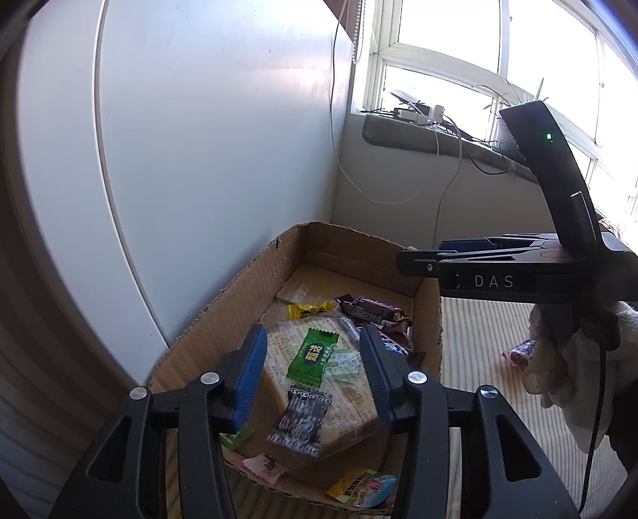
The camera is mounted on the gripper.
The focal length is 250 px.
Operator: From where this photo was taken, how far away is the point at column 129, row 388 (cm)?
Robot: 10.5
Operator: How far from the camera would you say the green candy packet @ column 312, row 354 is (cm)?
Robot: 16.8
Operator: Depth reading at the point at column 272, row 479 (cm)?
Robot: 9.8
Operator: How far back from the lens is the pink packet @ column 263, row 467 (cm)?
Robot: 10.6
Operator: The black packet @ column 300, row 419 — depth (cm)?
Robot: 12.3
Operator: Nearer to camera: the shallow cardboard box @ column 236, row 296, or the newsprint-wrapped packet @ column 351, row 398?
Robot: newsprint-wrapped packet
